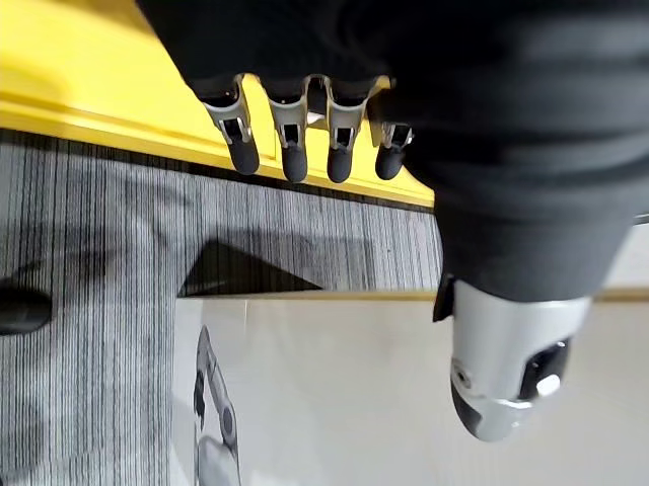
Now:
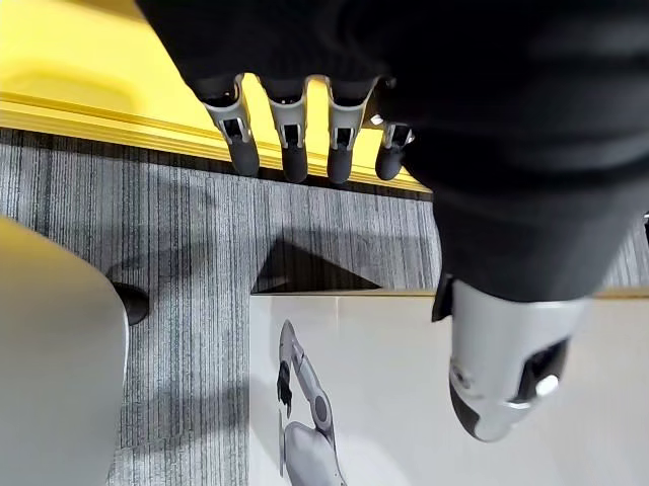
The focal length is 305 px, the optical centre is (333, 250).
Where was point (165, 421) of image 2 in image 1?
[70, 439]
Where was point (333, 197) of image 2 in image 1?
[274, 197]
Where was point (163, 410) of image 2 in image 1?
[68, 426]
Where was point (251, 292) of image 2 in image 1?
[178, 295]
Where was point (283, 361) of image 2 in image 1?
[199, 370]
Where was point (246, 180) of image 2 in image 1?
[176, 175]
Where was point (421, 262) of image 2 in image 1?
[365, 264]
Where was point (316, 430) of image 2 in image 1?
[224, 444]
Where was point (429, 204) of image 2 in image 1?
[374, 207]
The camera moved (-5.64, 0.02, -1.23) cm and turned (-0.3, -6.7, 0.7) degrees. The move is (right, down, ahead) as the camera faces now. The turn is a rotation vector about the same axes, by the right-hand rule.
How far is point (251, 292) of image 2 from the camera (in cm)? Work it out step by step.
Match in image 1: (178, 295)
Lens distortion: small
Corrected for the turn = (178, 295) rotated by (0.3, 6.7, -0.7) degrees = (221, 293)
Parallax in x = 221 - 251 = -30 px
Pixels from centre = 221 - 333 = -112 px
Depth = (focal length × move right - pixels from centre × move ahead) / parallax = (305 × (-5.64) - (-112) × (-1.23)) / (-30) = (-1720.2 - 137.76) / (-30) = -1857.96 / (-30) = 61.9 cm
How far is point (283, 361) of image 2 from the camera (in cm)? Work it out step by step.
Match in image 1: (199, 370)
Lens distortion: small
Corrected for the turn = (199, 370) rotated by (0.3, 6.7, -0.7) degrees = (241, 364)
Parallax in x = 241 - 283 = -42 px
Pixels from centre = 241 - 333 = -92 px
Depth = (focal length × move right - pixels from centre × move ahead) / parallax = (305 × (-5.64) - (-92) × (-1.23)) / (-42) = (-1720.2 - 113.16) / (-42) = -1833.36 / (-42) = 43.7 cm
